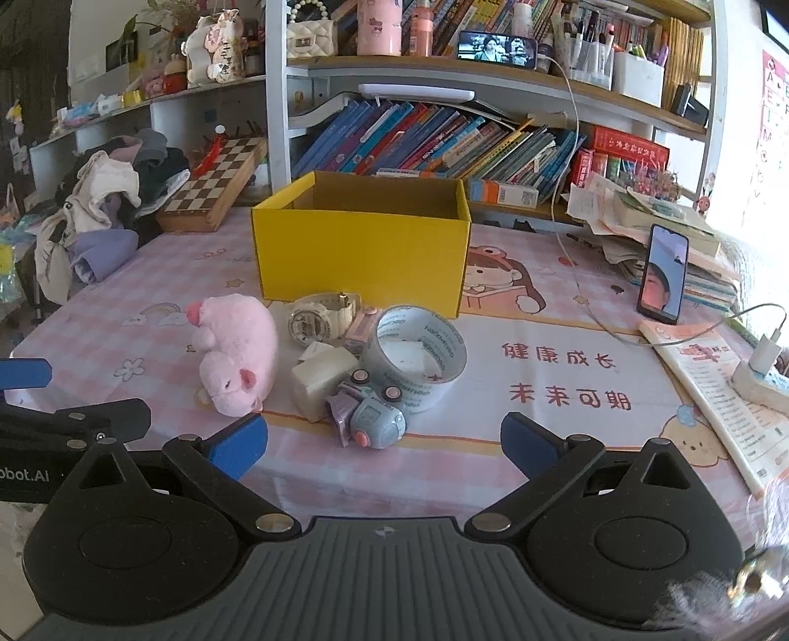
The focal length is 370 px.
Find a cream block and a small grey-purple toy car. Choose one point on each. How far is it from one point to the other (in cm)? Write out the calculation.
Cream block: pixel (321, 380), depth ≈ 27.6 cm
Small grey-purple toy car: pixel (373, 419), depth ≈ 25.2 cm
Difference in the image plane ≈ 4.7 cm
Depth difference = 27.6 - 25.2 = 2.4 cm
Straight-line distance = √(difference in the image plane² + depth difference²) = √(4.7² + 2.4²) = 5.3 cm
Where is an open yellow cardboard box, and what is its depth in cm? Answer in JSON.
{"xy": [360, 256], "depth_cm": 38.7}
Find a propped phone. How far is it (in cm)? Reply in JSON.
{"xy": [663, 273], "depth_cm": 44.0}
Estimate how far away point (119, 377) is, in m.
0.32
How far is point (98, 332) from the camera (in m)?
0.37
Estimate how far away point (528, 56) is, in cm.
51.0
